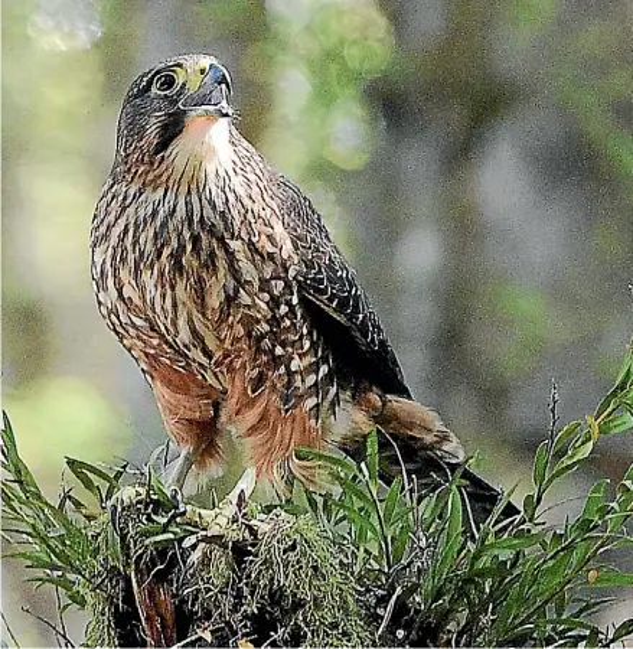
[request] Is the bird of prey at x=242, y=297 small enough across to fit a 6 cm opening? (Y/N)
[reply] N
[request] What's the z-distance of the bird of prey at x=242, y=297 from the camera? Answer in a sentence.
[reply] The estimated depth of the bird of prey at x=242, y=297 from the camera is 868 mm.
